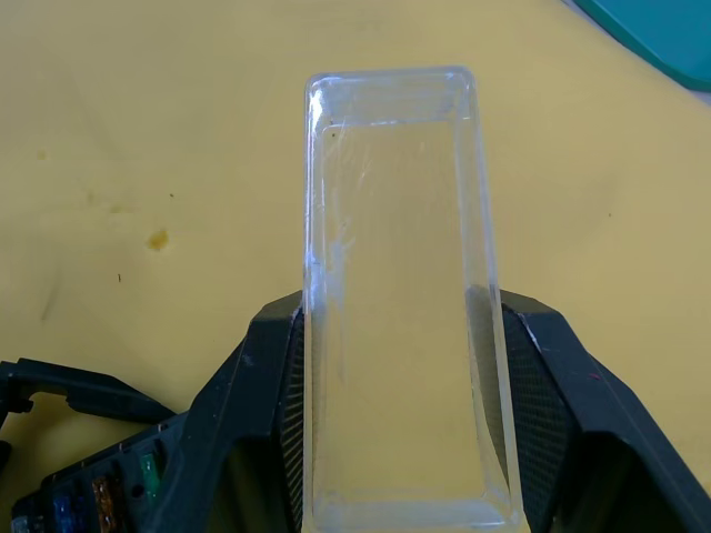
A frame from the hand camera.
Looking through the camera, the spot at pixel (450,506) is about 8.8cm away.
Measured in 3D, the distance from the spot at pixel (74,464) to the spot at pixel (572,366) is 19.0cm.
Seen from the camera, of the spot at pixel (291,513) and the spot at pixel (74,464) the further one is the spot at pixel (74,464).
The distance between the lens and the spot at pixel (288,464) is 6.2cm.
